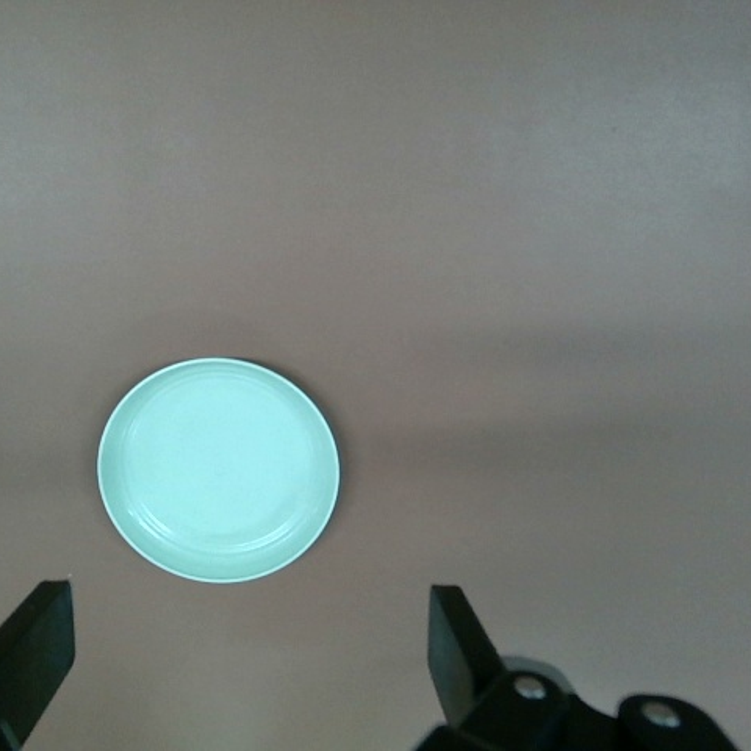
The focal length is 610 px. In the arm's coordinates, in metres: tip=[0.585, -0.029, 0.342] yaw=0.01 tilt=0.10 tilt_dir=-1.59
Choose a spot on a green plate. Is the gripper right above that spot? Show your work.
Green plate: at (219, 471)
Going straight down, the gripper lands at: (280, 361)
Offset right in the image ~ -0.053 m
Offset up in the image ~ -0.094 m
Image right, in the arm's axes = (cos(yaw), sin(yaw)) = (cos(0.01), sin(0.01)) = (1.000, 0.010)
Image up, in the arm's axes = (-sin(yaw), cos(yaw)) = (-0.010, 1.000)
Move = offset right * image right + offset up * image up = -0.053 * (1.000, 0.010) + (-0.094) * (-0.010, 1.000) = (-0.052, -0.095) m
New position = tip + move = (0.585, -0.029) + (-0.052, -0.095) = (0.533, -0.124) m
Distance to move = sqrt((-0.052)**2 + (-0.095)**2) = 0.108 m
Lined up (within 0.02 m)? 0.108 >= 0.02, so no
